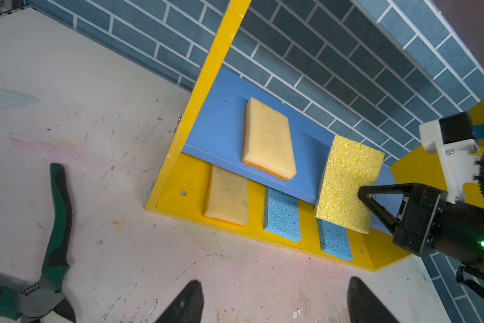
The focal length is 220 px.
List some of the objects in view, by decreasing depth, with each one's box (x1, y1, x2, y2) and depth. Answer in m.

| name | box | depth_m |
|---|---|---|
| blue sponge | [317, 219, 353, 261] | 0.466 |
| blue sponge | [264, 187, 301, 242] | 0.419 |
| beige sponge | [204, 165, 249, 225] | 0.360 |
| beige sponge | [242, 98, 297, 181] | 0.280 |

